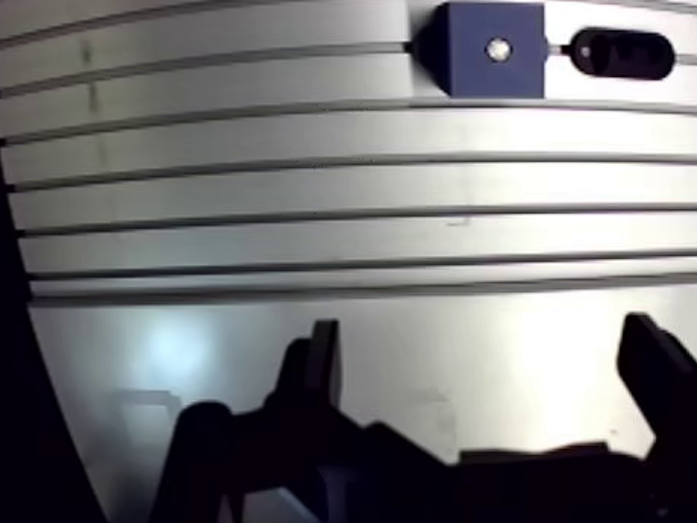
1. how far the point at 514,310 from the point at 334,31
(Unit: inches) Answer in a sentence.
As the crow flies, the point at 514,310 to the point at 334,31 is 12.3 inches.
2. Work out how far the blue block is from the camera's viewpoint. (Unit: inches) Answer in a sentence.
From the lens, the blue block is about 16.2 inches away.
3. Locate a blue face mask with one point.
The camera can't see the blue face mask from here.
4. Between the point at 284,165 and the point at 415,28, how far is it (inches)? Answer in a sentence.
In the real scene, the point at 415,28 and the point at 284,165 are separated by 6.7 inches, point to point.
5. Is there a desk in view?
yes
